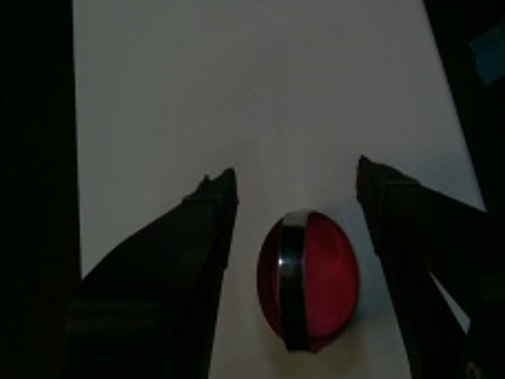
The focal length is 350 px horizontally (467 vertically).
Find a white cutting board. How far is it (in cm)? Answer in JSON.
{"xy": [273, 27], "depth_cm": 25.9}
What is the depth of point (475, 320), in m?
0.07
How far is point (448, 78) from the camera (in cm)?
22.0
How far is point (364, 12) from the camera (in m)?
0.24
